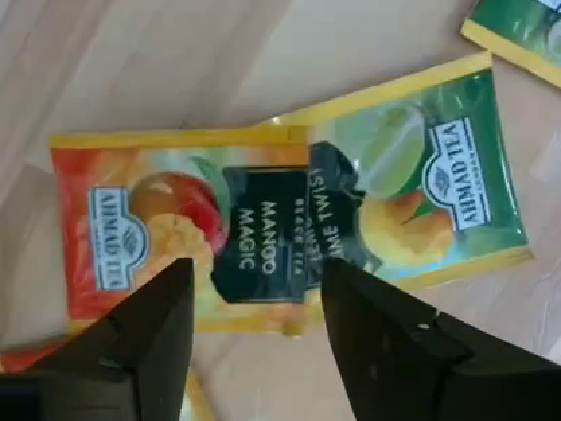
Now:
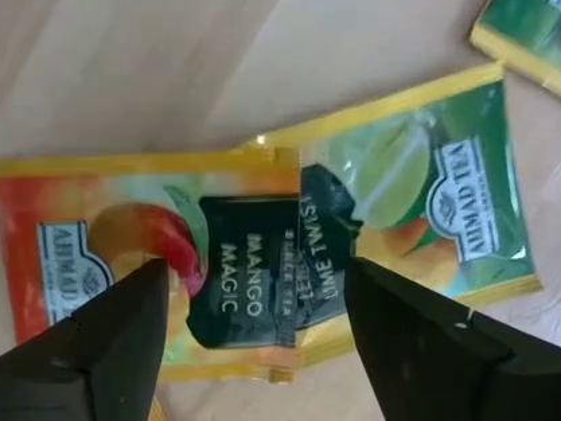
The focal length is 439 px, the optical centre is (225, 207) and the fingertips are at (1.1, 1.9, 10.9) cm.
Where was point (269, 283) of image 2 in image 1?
[282, 245]
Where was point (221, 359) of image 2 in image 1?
[240, 313]
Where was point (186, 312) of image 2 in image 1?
[210, 268]
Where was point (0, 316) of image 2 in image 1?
[55, 266]
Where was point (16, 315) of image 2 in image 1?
[68, 269]
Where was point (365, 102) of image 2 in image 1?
[369, 87]
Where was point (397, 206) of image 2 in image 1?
[396, 178]
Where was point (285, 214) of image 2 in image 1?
[296, 184]
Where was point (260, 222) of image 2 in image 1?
[274, 190]
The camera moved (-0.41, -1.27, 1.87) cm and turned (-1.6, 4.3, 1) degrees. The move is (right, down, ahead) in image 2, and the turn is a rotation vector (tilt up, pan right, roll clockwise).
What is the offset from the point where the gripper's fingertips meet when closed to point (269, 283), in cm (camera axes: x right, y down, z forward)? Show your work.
Same point in image 1: (282, 245)
Lens distortion: small
Without the rotation = (282, 245) rotated by (1.6, -4.3, -1) degrees = (249, 232)
Parallax in y = 232 − 283 = -51 px
Pixels from centre = 232 − 207 = 25 px
Depth = (focal length × move down − pixels from centre × move ahead) / parallax = (439 × (-1.27) − 25 × 1.87) / (-51) = (-557.53 − 46.75) / (-51) = -604.28 / (-51) = 11.8 cm
Right of the camera = (x − centre x) × depth / focal length = (269 − 225) × 11.8 / 439 = 1.2 cm
Down from the camera = (y − centre y) × depth / focal length = (283 − 207) × 11.8 / 439 = 2.0 cm
From the fingertips = (right, down, depth) − fingertips = (1.2, 2.0, 11.8) − (1.1, 1.9, 10.9) = (0.1, 0.1, 0.9) cm
Would the fingertips close on that exact spot? maybe
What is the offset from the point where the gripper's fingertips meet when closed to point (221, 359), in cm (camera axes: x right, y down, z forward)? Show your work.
Same point in image 1: (240, 313)
Lens distortion: small
Without the rotation = (240, 313) rotated by (1.6, -4.3, -1) degrees = (209, 300)
Parallax in y = 300 − 359 = -59 px
Pixels from centre = 300 − 207 = 93 px
Depth = (focal length × move down − pixels from centre × move ahead) / parallax = (439 × (-1.27) − 93 × 1.87) / (-59) = (-557.53 − 173.91) / (-59) = -731.44 / (-59) = 12.4 cm
Right of the camera = (x − centre x) × depth / focal length = (221 − 225) × 12.4 / 439 = -0.1 cm
Down from the camera = (y − centre y) × depth / focal length = (359 − 207) × 12.4 / 439 = 4.3 cm
From the fingertips = (right, down, depth) − fingertips = (-0.1, 4.3, 12.4) − (1.1, 1.9, 10.9) = (-1.2, 2.4, 1.5) cm
Would the fingertips close on that exact spot? no
